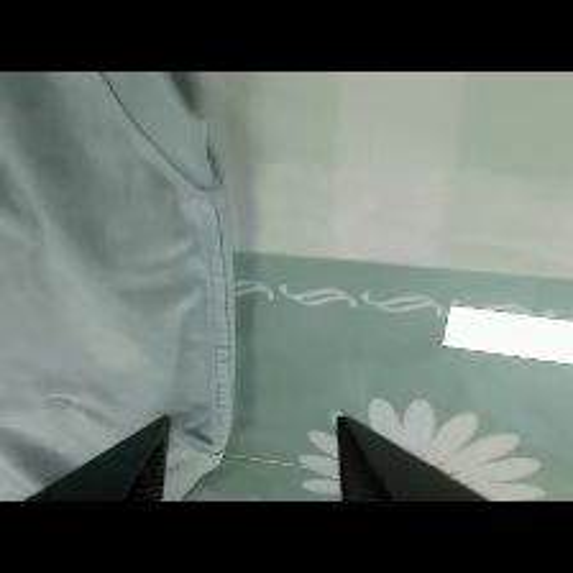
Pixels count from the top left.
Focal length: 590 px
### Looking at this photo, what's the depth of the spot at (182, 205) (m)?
Its depth is about 0.247 meters.

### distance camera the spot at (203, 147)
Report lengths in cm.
Depth: 22.8 centimeters.

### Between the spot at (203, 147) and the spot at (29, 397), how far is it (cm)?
20.3 centimeters

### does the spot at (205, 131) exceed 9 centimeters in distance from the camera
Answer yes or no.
Yes.

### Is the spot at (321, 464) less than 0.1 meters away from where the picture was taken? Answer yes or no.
No.

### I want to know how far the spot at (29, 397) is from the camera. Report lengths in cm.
The depth is 35.2 centimeters.

